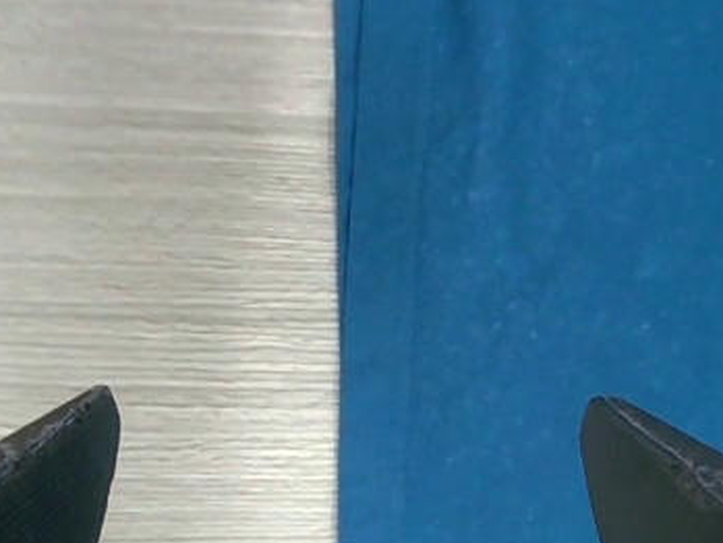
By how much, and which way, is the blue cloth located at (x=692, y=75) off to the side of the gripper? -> 11.8 cm right
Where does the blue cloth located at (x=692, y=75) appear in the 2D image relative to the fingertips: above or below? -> above
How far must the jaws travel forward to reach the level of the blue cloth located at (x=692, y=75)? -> 16.7 cm
